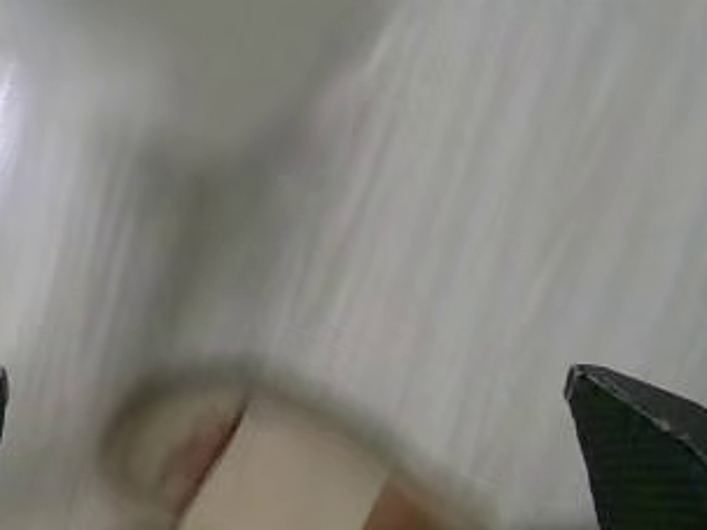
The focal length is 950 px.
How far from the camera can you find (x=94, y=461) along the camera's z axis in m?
0.543

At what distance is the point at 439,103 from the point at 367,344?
0.146 m

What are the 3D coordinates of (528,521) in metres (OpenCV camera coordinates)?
(0.108, 0.163, 0.625)

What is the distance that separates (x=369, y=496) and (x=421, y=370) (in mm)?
82

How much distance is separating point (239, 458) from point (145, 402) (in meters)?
0.066

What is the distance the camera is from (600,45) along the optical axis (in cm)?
58.8

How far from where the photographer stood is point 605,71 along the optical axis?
592 millimetres

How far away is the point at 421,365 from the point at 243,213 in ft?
0.475

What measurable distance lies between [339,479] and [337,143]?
0.627 feet

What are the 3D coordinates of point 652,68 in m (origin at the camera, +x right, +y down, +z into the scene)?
(0.174, -0.117, 0.603)

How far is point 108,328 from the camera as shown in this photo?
21.41 inches

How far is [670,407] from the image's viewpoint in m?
0.106

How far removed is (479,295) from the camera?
1.939 feet

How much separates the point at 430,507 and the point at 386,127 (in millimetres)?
231

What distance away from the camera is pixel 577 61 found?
0.585 metres

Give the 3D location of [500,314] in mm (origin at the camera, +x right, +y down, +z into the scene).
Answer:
(86, 30, 597)

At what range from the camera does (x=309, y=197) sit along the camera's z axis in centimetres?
54.1

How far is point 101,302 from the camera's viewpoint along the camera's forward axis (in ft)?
1.777
